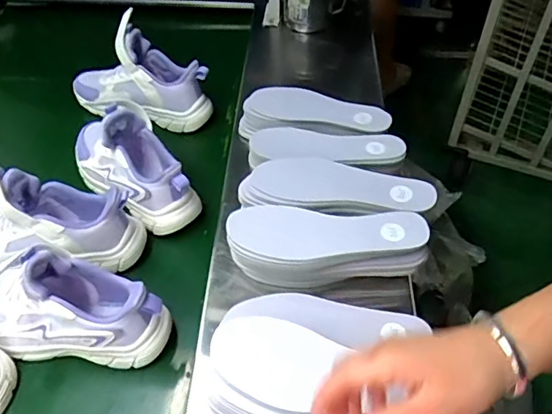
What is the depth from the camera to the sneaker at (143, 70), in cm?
80.6
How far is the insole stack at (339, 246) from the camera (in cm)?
59.4
